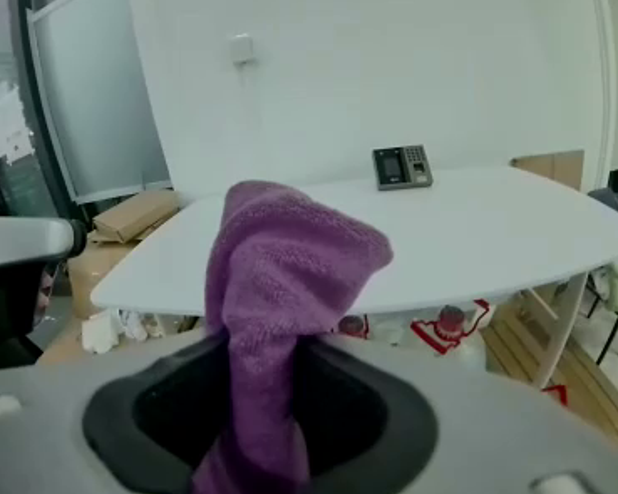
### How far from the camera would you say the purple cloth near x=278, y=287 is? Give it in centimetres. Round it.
10cm

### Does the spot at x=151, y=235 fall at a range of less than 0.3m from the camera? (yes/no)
no

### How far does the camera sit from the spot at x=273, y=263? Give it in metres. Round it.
0.10m

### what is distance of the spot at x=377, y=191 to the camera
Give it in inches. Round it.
29in

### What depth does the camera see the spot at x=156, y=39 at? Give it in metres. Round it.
0.60m

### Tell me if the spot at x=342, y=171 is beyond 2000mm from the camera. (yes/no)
no

